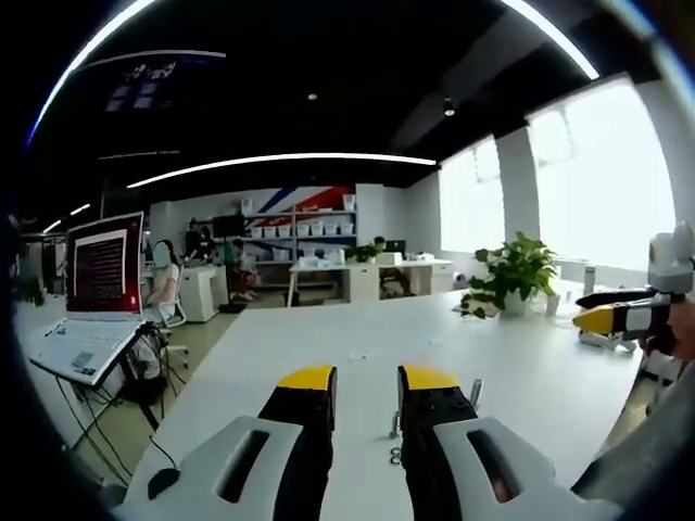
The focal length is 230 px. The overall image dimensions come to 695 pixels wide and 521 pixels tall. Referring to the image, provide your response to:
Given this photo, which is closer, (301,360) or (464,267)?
(301,360)

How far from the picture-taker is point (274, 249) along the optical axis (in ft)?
15.896

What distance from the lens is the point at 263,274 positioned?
15.577ft

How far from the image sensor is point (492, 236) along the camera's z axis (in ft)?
10.315

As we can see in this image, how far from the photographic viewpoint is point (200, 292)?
291.1 centimetres

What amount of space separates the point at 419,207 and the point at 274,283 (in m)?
3.828

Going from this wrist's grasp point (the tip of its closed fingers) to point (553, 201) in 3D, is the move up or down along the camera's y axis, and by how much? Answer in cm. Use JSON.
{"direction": "up", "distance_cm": 79.5}

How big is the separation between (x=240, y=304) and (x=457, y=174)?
472.5 cm

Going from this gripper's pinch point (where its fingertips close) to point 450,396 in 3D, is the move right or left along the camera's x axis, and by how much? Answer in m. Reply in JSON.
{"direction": "right", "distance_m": 0.038}

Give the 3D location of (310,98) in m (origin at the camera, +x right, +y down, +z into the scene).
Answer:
(-0.674, -2.146, 2.338)

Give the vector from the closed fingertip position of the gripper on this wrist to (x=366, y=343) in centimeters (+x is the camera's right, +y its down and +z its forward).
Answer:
(1.6, 19.7, 56.1)

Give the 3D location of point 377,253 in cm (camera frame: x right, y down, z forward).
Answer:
(24.7, -17.4, 370.9)

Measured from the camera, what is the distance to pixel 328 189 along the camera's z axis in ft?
17.128

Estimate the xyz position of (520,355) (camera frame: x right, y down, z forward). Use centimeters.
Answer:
(44.2, 25.4, 48.8)

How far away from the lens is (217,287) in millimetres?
3447

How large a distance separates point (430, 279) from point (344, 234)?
93.80 inches

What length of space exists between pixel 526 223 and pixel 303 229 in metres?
4.359

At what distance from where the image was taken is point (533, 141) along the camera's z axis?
202.8 cm

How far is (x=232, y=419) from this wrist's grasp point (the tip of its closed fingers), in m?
0.379

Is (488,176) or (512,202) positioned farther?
(488,176)

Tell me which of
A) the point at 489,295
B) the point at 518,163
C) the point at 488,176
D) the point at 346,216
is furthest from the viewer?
the point at 346,216

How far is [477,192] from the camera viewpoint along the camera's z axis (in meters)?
3.429

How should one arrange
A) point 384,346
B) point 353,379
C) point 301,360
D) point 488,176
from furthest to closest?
point 488,176, point 384,346, point 301,360, point 353,379

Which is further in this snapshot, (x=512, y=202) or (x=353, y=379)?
(x=512, y=202)

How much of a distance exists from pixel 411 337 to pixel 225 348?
606 millimetres

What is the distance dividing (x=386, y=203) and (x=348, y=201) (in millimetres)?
941

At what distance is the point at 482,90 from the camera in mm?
2032
